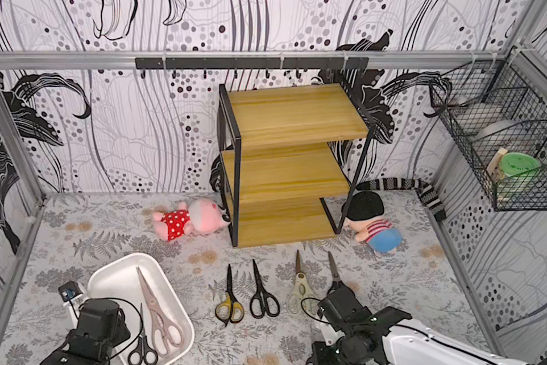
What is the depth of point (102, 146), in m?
1.152
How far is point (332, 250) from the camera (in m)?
1.107
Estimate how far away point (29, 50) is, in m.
0.931
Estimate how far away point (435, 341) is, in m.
0.558
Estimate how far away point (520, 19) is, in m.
0.884
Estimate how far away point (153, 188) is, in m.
1.261
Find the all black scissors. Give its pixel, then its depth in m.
(263, 302), 1.001 m
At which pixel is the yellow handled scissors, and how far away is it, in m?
(231, 311), 0.980 m
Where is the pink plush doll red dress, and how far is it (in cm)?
(202, 216), 109.6 cm
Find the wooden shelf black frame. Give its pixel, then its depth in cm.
(291, 158), 109.3 cm
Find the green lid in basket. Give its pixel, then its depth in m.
(512, 164), 0.812 m
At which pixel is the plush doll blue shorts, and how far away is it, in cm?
(364, 210), 108.8 cm
